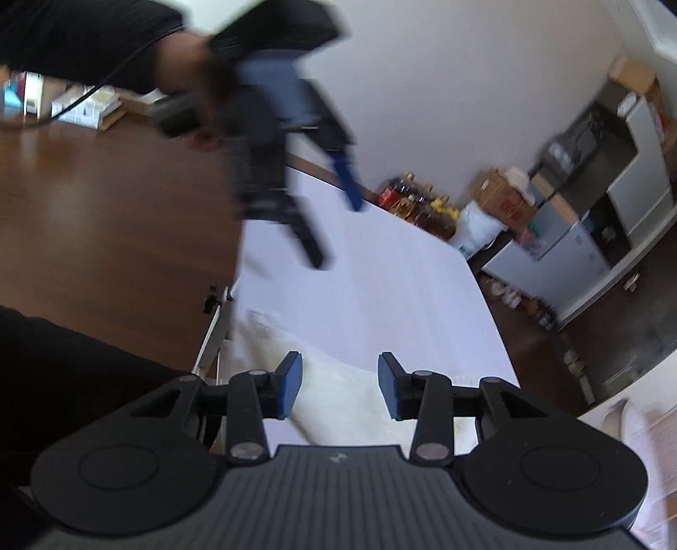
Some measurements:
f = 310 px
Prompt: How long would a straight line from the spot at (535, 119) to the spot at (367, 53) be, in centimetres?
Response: 119.4 centimetres.

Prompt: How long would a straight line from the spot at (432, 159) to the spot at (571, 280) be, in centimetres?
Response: 181.3 centimetres.

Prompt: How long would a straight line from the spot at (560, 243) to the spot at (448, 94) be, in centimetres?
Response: 141.1 centimetres.

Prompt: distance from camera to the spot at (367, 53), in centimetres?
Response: 128.6 centimetres.

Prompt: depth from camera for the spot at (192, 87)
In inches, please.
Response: 6.4 inches.

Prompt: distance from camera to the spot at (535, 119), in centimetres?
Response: 156.8 centimetres.

